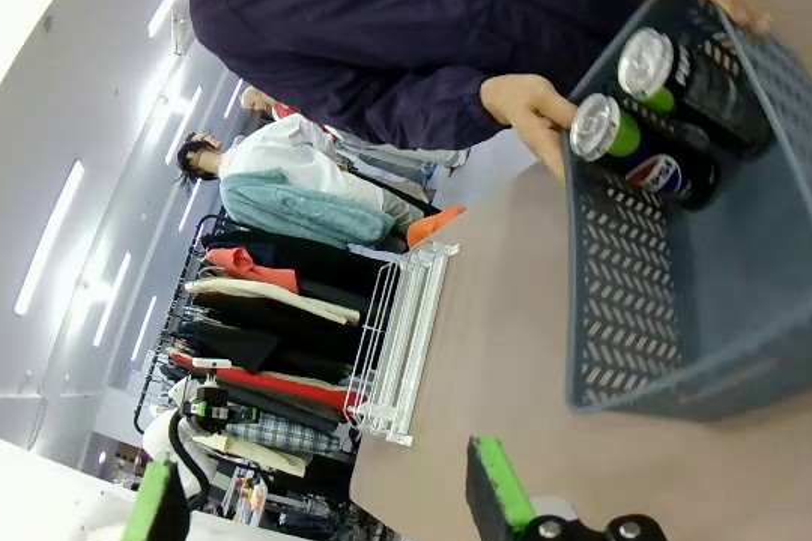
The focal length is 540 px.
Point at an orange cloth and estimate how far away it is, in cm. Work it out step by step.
Location: (235, 260)
Endpoints: (206, 254), (295, 277)
Apparent size = √((295 - 206)² + (277 - 254)²) = 92 px
Real size ≈ 34.0 cm
Distance from the camera = focal length × real size / apparent size = 540 × 34.0 / 92 = 199.6 cm
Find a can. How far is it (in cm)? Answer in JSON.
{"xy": [609, 137], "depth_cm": 38.8}
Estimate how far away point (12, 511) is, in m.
1.428
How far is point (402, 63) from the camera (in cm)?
62.8
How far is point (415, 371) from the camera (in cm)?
97.0
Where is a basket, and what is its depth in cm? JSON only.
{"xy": [695, 302], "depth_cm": 39.9}
